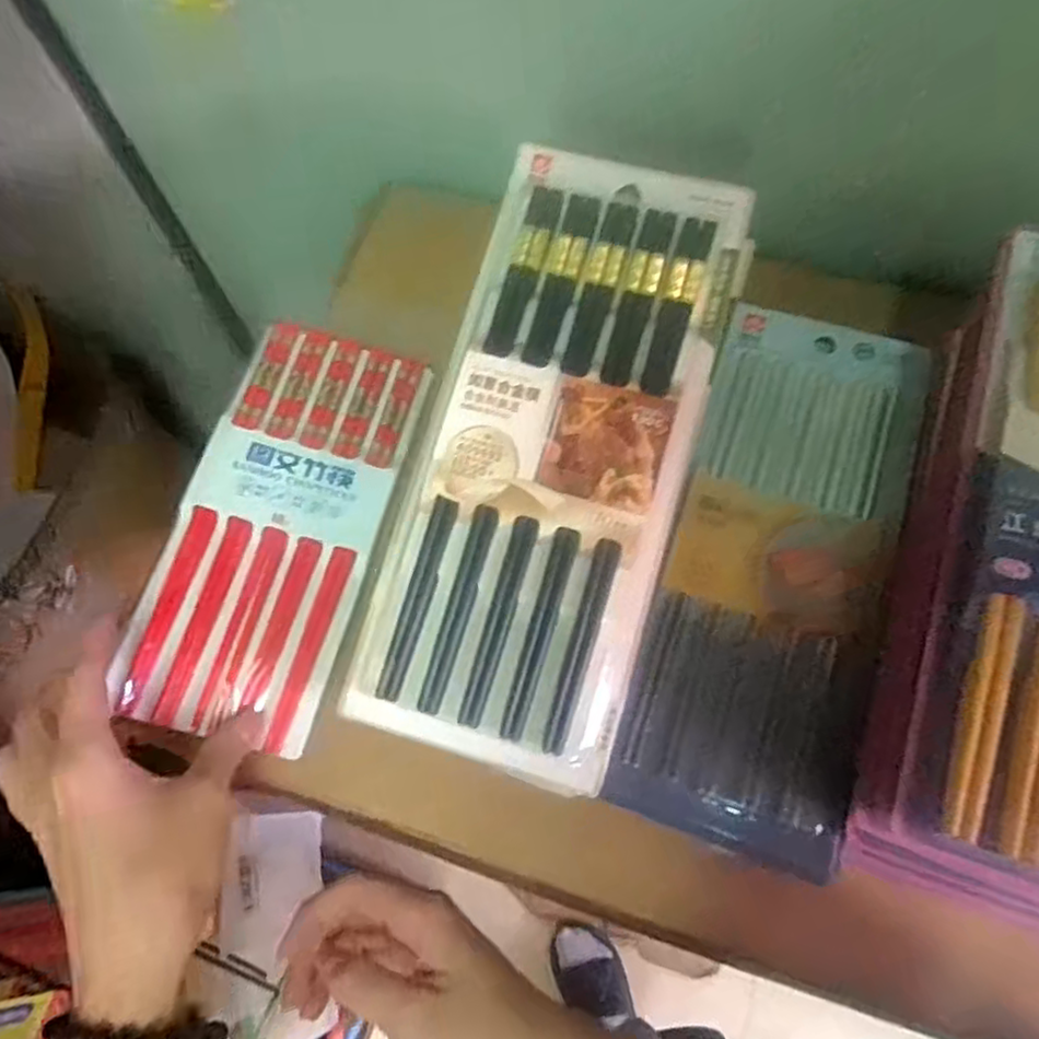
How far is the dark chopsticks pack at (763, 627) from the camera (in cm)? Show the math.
Edge pixels: (844, 326), (713, 844)
Real span ≈ 27.4 cm
Span in pixels = √((844 − 713)² + (844 − 326)²) = 534 px
Focal length ≈ 740 px
Distance = focal length × real span ÷ span in pixels = 740 × 27.4 ÷ 534 = 38.0 cm
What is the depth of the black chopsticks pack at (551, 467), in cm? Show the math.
Edge pixels: (632, 165), (465, 758)
Real span ≈ 27.3 cm
Span in pixels = √((632 − 465)² + (758 − 165)²) = 616 px
Distance = focal length × real span ÷ span in pixels = 740 × 27.3 ÷ 616 = 32.8 cm
